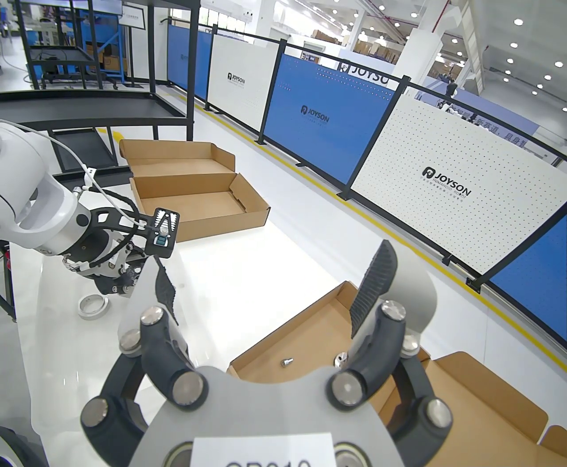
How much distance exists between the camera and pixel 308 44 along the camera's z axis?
339.1cm

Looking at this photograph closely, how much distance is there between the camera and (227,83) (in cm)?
249.7

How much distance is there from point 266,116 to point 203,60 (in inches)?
50.35

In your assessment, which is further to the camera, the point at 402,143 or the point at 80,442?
the point at 402,143

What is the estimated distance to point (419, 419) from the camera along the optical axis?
0.197ft

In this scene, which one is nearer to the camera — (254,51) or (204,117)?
(254,51)

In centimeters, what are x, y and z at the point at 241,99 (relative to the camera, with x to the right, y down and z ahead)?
(-45.0, -151.9, 242.7)

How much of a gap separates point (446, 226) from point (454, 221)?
0.06 meters

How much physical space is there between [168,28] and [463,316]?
4.80 meters

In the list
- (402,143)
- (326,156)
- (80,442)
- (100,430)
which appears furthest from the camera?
(326,156)

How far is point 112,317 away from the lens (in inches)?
13.46

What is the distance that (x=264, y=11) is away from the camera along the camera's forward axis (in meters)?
3.29

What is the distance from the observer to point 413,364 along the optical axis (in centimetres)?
7.6

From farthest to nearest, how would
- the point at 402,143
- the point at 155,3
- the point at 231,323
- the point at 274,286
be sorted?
the point at 402,143
the point at 155,3
the point at 274,286
the point at 231,323

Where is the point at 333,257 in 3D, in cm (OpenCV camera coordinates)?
(34.3, 17.7, 137.9)

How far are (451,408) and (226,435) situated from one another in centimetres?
43.2

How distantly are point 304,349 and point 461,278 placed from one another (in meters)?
1.67

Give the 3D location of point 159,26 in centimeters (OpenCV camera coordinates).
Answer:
(-179.9, -304.3, 292.4)

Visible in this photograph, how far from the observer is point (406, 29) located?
3.56 meters

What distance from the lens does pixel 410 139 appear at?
1525 millimetres

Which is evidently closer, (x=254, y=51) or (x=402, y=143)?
(x=402, y=143)

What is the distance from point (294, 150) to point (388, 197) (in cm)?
104.2

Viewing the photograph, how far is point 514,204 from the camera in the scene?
1.22 metres
